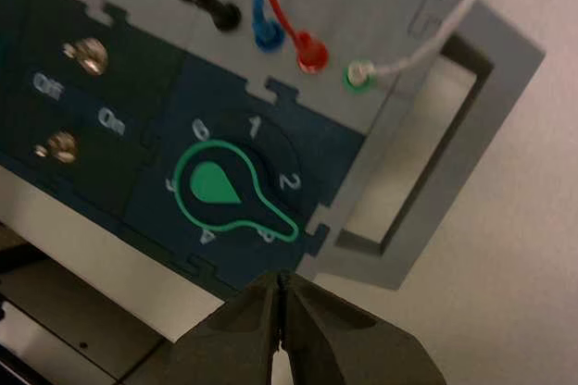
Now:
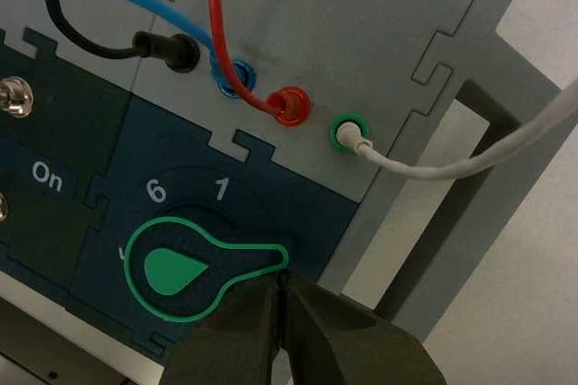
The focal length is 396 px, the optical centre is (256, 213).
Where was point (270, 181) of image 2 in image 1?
[293, 119]
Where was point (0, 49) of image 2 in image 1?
[82, 19]
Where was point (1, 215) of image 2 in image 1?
[71, 155]
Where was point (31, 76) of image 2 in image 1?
[107, 41]
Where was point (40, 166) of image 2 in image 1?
[106, 113]
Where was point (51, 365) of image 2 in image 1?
[83, 336]
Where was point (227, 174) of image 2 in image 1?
[259, 114]
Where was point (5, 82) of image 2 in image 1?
[86, 43]
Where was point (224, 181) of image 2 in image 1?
[256, 120]
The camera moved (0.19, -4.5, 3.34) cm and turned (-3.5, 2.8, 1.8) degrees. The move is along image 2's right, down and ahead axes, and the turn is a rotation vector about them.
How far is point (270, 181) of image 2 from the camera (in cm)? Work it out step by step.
In image 1: (293, 119)
Lens distortion: small
Corrected for the turn = (293, 119) rotated by (3.5, -2.8, -1.8) degrees = (271, 93)
Shift in y = 93 - 181 = -88 px
Pixels from centre = 93 - 213 = -120 px
Depth = (focal length × move down - pixels from centre × move ahead) / shift = (396 × (-4.5) - (-120) × 3.34) / (-88) = (-1782 - (-400.8)) / (-88) = -1381.2 / (-88) = 15.7 cm
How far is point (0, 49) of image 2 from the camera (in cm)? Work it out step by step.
In image 1: (82, 19)
Lens distortion: small
Corrected for the turn = (82, 19) rotated by (3.5, -2.8, -1.8) degrees = (45, -11)
Shift in y = -11 - 49 = -60 px
Pixels from centre = -11 - 213 = -224 px
Depth = (focal length × move down - pixels from centre × move ahead) / shift = (396 × (-4.5) - (-224) × 3.34) / (-60) = (-1782 - (-748.16)) / (-60) = -1033.84 / (-60) = 17.2 cm
